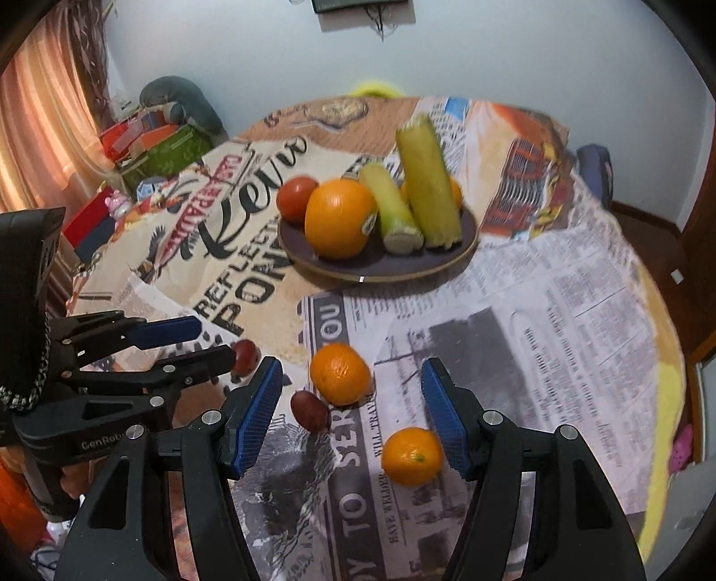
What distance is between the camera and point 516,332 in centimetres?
17.3

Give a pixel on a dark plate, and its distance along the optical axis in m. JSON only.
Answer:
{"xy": [448, 264], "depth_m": 0.200}

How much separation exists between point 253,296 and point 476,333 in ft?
0.603

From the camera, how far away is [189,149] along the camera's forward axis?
119.0 centimetres

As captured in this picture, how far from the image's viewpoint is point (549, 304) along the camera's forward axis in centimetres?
17.9

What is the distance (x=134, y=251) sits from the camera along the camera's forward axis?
308 mm

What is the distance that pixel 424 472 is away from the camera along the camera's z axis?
11.5 cm

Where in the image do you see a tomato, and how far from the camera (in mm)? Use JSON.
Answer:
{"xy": [296, 199], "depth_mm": 242}

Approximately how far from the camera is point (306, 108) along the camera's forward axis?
467 millimetres

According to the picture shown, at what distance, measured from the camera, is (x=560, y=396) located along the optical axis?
136 millimetres

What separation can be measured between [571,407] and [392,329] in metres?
0.143

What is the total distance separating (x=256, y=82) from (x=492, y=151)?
4.351 feet

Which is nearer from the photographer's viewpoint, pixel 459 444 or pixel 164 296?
pixel 459 444

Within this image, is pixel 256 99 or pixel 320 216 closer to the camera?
pixel 320 216

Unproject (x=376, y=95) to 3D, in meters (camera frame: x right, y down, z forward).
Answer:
(0.118, -0.906, 1.008)

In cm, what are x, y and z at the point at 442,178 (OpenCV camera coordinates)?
(7.2, -9.2, 19.4)

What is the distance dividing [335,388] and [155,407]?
0.307ft

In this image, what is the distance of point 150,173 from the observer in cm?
106.5
